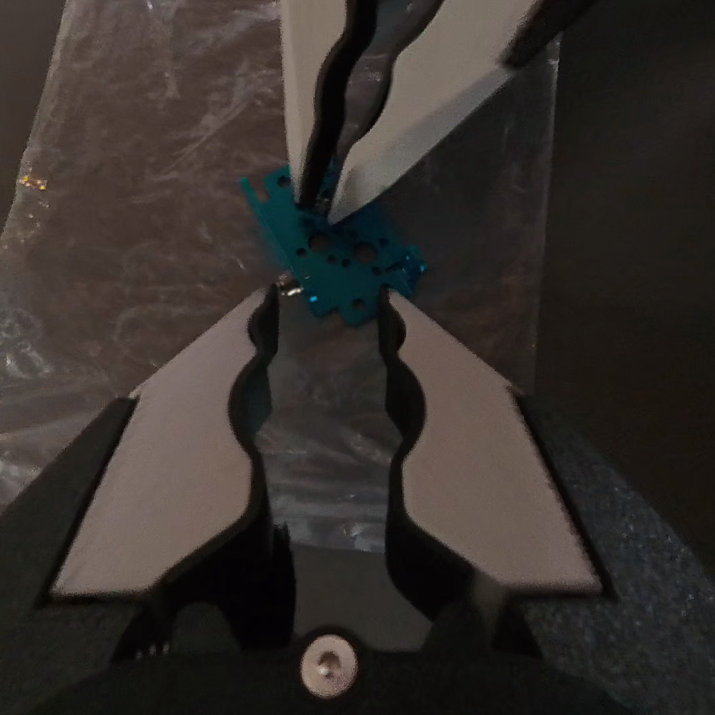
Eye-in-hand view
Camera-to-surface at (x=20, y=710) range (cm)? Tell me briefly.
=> The camera is 5.1 cm from the surface at (x=20, y=710).
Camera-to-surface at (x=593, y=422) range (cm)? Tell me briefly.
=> The camera is 15.9 cm from the surface at (x=593, y=422).
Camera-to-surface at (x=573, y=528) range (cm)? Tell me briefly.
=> The camera is 7.2 cm from the surface at (x=573, y=528).
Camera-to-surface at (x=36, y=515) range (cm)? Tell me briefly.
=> The camera is 7.0 cm from the surface at (x=36, y=515).
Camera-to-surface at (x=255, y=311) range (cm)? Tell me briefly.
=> The camera is 11.8 cm from the surface at (x=255, y=311).
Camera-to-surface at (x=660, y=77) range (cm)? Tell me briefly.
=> The camera is 17.5 cm from the surface at (x=660, y=77).
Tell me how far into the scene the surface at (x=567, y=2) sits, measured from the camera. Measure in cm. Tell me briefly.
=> I'd say 9.9 cm.
